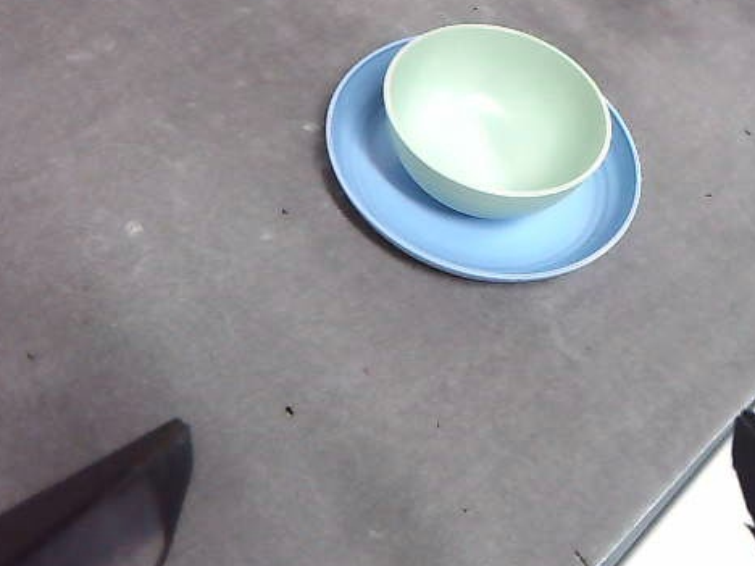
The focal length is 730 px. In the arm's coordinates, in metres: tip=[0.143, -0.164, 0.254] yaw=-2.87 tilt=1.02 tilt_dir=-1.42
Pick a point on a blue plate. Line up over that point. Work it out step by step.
Blue plate: pixel (544, 244)
Spot straight below the gripper: below the image
Gap right in the image ≈ 0.087 m
Gap up in the image ≈ 0.223 m
Image right, in the arm's axes = (cos(yaw), sin(yaw)) = (cos(-2.87), sin(-2.87)) = (-0.963, -0.268)
Image up, in the arm's axes = (-sin(yaw), cos(yaw)) = (0.268, -0.963)
Move = gap right × image right + gap up × image up = 0.087 × (-0.963, -0.268) + 0.223 × (0.268, -0.963) = (-0.024, -0.238) m
New position = tip + move = (0.143, -0.164) + (-0.024, -0.238) = (0.119, -0.402) m
Distance to move = √((-0.024)² + (-0.238)²) = 0.239 m
Already lined up (within 0.02 m)? 0.239 ≥ 0.02, so no
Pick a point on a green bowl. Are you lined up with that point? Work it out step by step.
Green bowl: pixel (497, 118)
Spot straight below the gripper: below the image
Gap right in the image ≈ 0.059 m
Gap up in the image ≈ 0.317 m
Image right, in the arm's axes = (cos(yaw), sin(yaw)) = (cos(-2.87), sin(-2.87)) = (-0.963, -0.268)
Image up, in the arm's axes = (-sin(yaw), cos(yaw)) = (0.268, -0.963)
Move = gap right × image right + gap up × image up = 0.059 × (-0.963, -0.268) + 0.317 × (0.268, -0.963) = (0.028, -0.321) m
New position = tip + move = (0.143, -0.164) + (0.028, -0.321) = (0.171, -0.485) m
Distance to move = √(0.028² + (-0.321)²) = 0.322 m
Lined up (within 0.02 m)? 0.322 ≥ 0.02, so no
